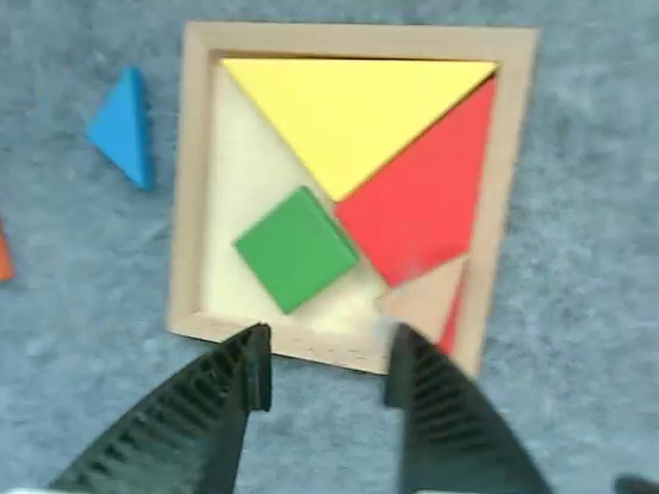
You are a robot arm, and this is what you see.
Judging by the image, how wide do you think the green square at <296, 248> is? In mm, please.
37 millimeters
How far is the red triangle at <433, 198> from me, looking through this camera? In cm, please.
18.3 centimeters
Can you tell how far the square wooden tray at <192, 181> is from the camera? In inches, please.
8.2 inches
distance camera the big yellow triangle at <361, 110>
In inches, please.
7.3 inches
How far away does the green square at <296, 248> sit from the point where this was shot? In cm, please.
19.7 centimeters
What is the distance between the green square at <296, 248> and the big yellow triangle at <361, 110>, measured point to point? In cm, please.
5.4 centimeters
